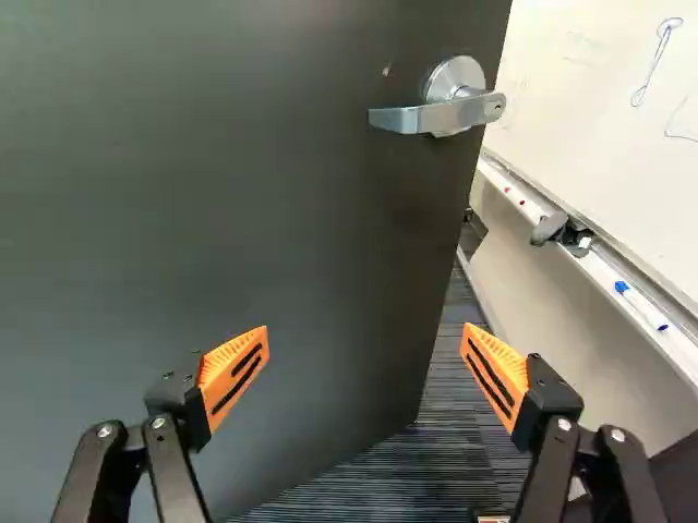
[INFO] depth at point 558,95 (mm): 740
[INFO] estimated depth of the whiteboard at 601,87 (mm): 599
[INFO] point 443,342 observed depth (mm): 1244
